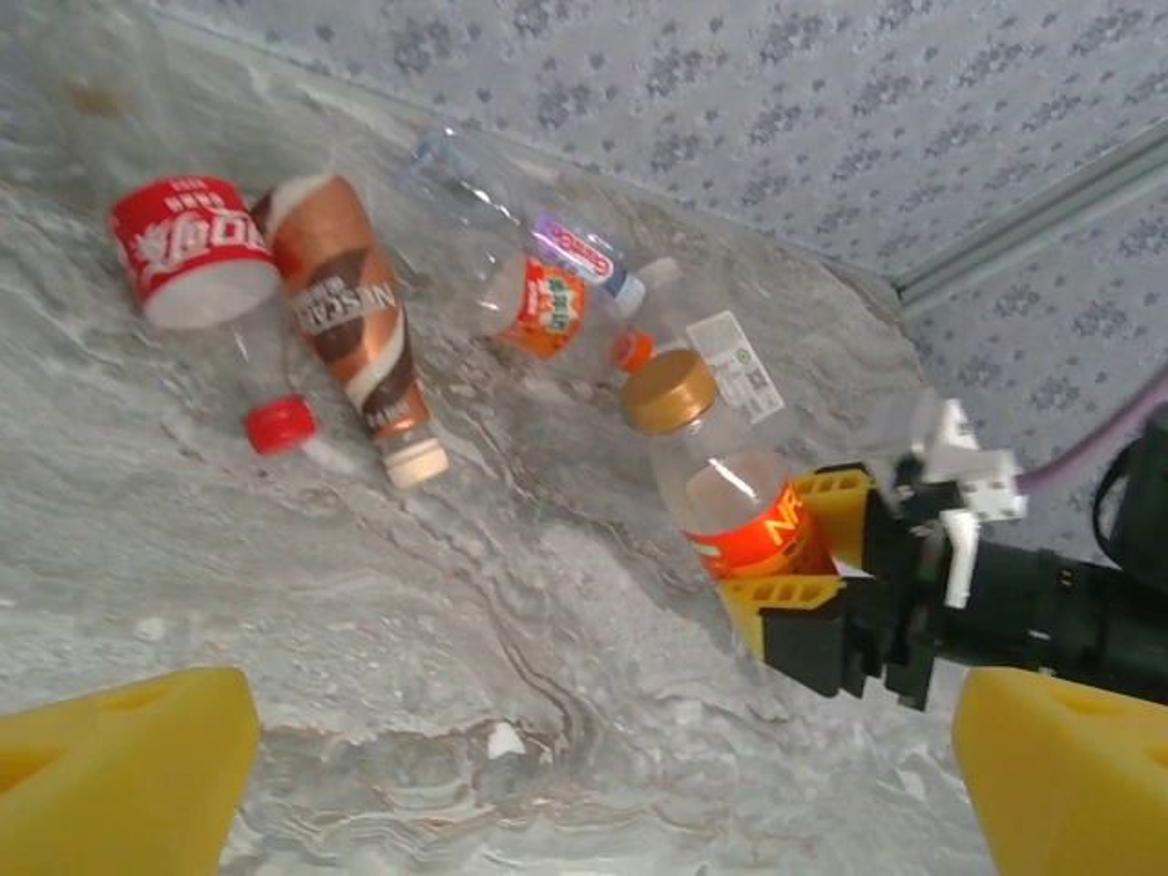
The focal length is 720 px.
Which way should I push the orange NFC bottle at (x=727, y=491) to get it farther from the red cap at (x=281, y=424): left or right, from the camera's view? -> right
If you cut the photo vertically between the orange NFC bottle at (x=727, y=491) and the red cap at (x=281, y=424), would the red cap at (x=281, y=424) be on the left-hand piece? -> yes
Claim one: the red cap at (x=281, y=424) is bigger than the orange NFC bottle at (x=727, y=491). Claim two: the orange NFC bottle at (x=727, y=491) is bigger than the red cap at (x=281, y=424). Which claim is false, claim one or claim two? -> claim one
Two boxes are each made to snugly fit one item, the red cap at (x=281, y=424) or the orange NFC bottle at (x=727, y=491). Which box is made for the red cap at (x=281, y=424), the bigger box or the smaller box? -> the smaller box
